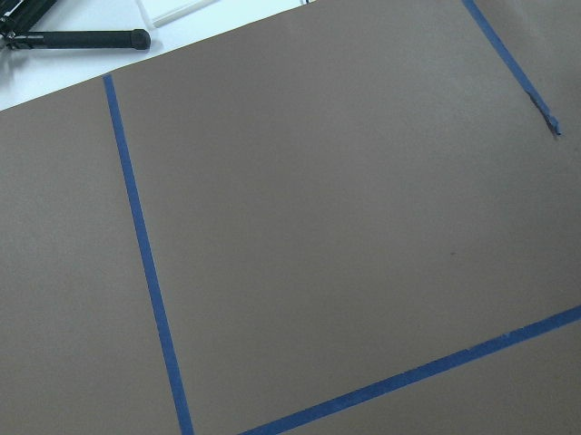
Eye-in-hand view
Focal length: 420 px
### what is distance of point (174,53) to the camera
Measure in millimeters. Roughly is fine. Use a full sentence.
Point (174,53) lies at roughly 474 millimetres from the camera.

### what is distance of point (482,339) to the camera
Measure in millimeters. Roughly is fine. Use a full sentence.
Point (482,339) lies at roughly 342 millimetres from the camera.

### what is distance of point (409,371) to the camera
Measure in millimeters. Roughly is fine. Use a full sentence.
Point (409,371) lies at roughly 339 millimetres from the camera.

